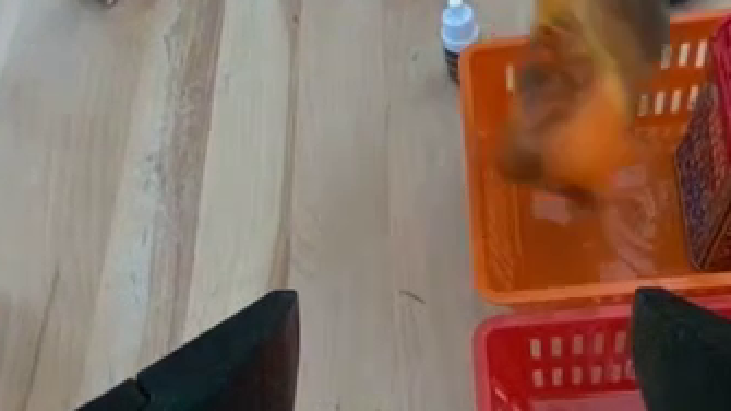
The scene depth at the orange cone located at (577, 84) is 21.6 cm.
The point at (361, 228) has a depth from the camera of 32.3 cm.
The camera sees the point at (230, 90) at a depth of 38.2 cm.
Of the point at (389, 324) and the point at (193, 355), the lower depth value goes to the point at (193, 355).
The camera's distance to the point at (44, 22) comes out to 44.4 cm.
